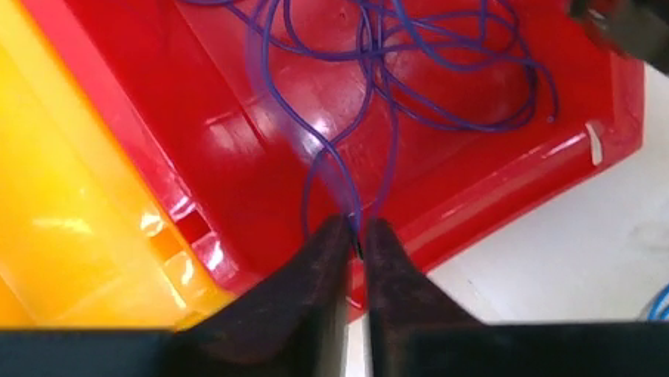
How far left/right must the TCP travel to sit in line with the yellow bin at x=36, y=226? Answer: 13.0 centimeters to the left
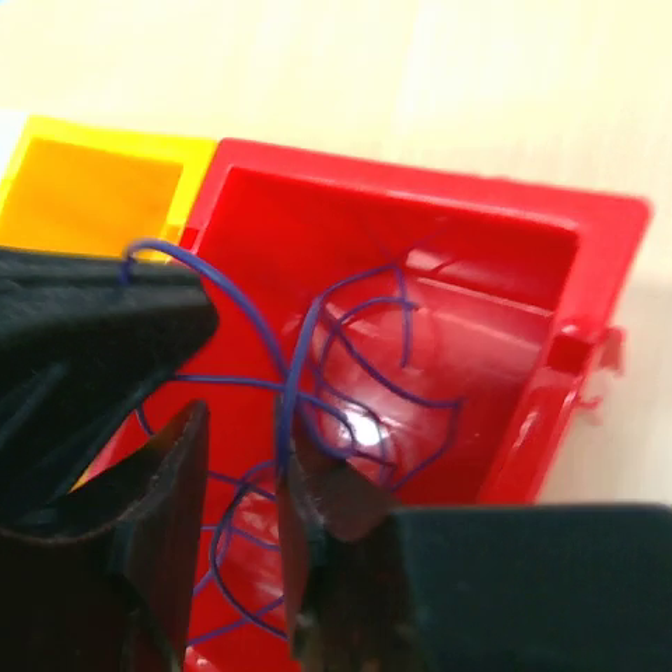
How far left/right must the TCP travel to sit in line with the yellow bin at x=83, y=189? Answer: 7.9 centimeters to the left
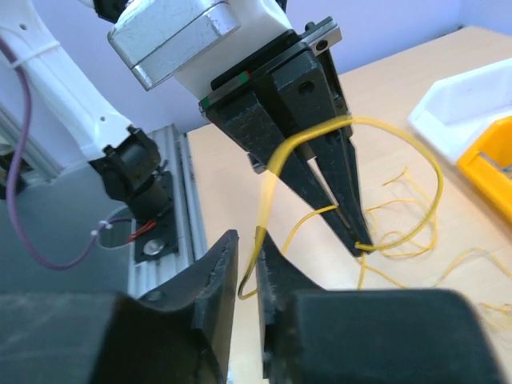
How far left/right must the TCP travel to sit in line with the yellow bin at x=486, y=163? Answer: 27.3 centimeters to the right
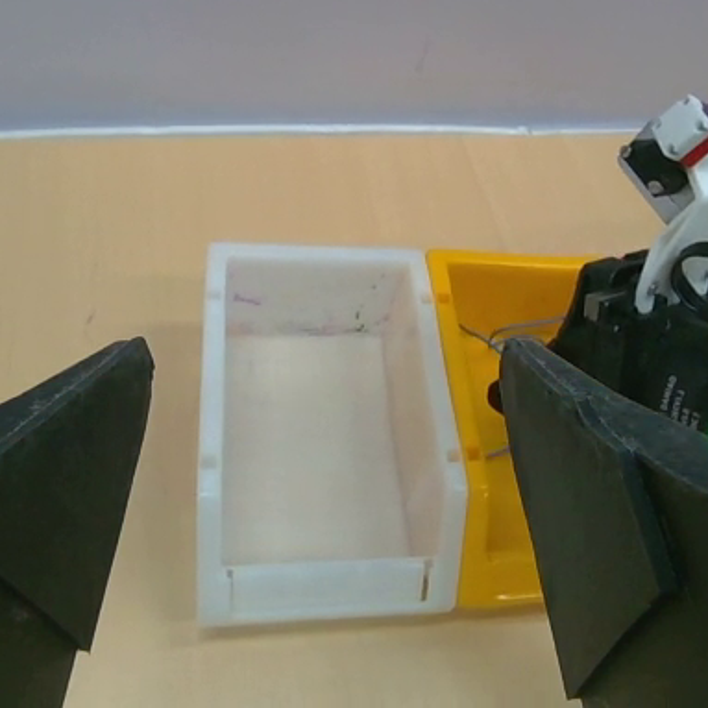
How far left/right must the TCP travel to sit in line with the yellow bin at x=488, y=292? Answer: 8.7 centimeters to the right
